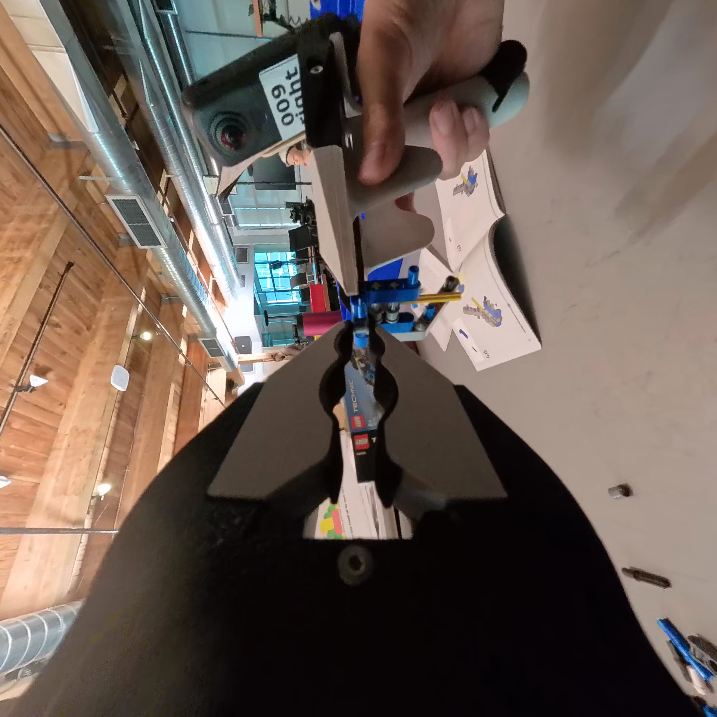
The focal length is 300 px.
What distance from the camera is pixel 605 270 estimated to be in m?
0.188

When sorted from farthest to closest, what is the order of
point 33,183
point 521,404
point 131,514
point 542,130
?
point 33,183 → point 521,404 → point 542,130 → point 131,514

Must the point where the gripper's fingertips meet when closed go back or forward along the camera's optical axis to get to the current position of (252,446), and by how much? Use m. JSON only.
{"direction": "back", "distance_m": 0.077}

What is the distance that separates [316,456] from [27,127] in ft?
16.079

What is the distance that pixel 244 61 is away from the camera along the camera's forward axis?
17.8 centimetres

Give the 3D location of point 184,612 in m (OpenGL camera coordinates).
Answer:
(-0.026, -0.038, -0.045)

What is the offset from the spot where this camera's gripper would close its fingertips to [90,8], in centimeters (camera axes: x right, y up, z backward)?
(-325.2, 423.0, -349.8)

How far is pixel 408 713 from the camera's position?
36 millimetres

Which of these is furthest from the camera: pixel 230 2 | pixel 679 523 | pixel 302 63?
pixel 230 2

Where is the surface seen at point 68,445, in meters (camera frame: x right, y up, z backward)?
(-2.836, -0.850, -2.946)

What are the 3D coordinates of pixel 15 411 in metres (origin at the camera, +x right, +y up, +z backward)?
(-2.964, -0.457, -2.602)

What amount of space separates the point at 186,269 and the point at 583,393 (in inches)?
201.05

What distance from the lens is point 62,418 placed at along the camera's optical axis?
3.061m

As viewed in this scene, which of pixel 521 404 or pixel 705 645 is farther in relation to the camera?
pixel 521 404

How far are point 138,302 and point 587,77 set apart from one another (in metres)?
4.806

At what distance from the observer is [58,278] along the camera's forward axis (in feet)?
10.372

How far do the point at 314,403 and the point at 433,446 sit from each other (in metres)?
0.035

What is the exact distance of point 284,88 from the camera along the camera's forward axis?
187 millimetres

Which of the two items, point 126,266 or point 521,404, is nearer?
point 521,404

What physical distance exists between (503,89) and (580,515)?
0.212 meters

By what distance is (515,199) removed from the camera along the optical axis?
26.0cm

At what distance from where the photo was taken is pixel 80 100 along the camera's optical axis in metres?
2.604

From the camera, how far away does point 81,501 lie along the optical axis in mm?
2780

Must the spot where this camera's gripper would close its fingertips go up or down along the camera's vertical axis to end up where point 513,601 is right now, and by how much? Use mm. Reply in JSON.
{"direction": "down", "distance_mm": 52}

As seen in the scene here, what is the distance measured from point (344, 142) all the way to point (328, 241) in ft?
0.153

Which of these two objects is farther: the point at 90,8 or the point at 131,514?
the point at 90,8

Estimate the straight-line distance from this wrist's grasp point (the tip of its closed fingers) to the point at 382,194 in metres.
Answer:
0.063
